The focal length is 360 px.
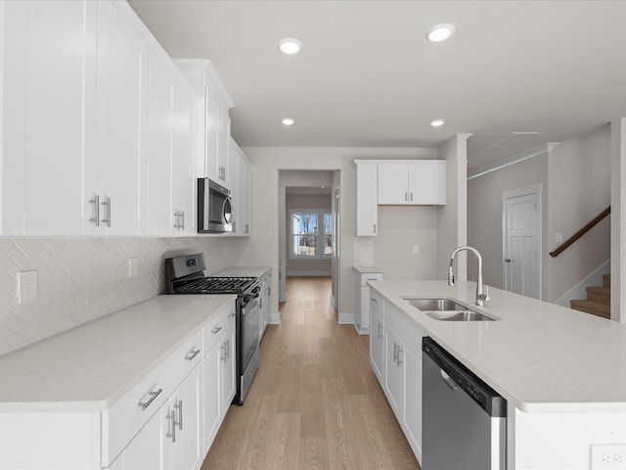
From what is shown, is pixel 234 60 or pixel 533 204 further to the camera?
pixel 533 204

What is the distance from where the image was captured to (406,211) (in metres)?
5.39

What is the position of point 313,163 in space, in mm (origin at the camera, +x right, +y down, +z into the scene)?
(7, -1065, 5301)

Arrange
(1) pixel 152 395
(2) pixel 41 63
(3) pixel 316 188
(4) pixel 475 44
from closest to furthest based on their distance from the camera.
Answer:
(2) pixel 41 63 → (1) pixel 152 395 → (4) pixel 475 44 → (3) pixel 316 188

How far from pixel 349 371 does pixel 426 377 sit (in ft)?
6.16

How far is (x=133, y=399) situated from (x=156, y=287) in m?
1.63

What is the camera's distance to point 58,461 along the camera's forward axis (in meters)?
0.99

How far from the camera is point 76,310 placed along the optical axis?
171 cm

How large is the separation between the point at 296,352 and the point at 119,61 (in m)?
3.28

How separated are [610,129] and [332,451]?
5.05 metres

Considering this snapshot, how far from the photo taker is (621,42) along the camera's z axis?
2451 millimetres

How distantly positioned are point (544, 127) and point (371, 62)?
302cm

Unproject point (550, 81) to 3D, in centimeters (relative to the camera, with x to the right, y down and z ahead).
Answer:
(204, -131, 307)

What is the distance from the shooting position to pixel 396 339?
92.9 inches

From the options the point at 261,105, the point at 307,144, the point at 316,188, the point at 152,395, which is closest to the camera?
the point at 152,395

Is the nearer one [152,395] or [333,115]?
[152,395]

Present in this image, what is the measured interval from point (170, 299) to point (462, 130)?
3.90 meters

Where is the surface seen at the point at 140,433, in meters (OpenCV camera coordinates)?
(-0.58, 0.66, 1.20)

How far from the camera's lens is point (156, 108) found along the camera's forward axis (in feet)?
6.10

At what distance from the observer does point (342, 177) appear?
5.30m

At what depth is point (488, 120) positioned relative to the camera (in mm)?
4113

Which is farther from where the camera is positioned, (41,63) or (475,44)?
(475,44)

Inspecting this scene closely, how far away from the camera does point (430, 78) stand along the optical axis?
296 centimetres
